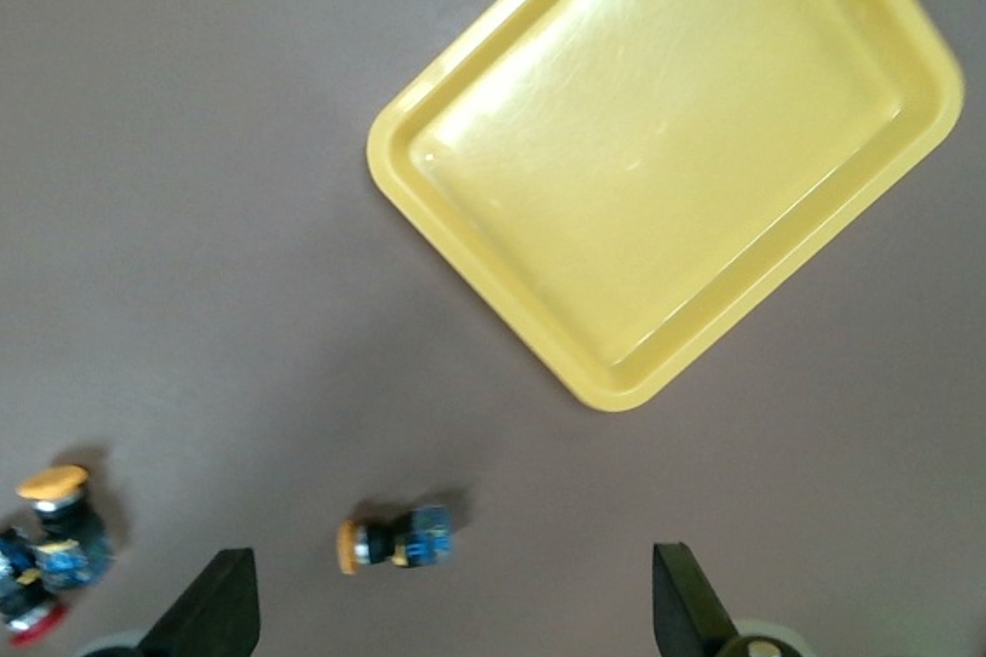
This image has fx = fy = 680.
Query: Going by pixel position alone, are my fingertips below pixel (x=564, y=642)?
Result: No.
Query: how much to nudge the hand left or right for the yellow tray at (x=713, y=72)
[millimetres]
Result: Looks like 158 millimetres to the right.
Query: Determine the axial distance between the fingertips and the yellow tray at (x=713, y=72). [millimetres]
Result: I'd say 310 millimetres.
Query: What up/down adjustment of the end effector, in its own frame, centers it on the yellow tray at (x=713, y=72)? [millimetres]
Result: It's 188 millimetres up.
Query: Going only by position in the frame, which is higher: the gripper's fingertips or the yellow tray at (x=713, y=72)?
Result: The yellow tray at (x=713, y=72) is higher in the frame.
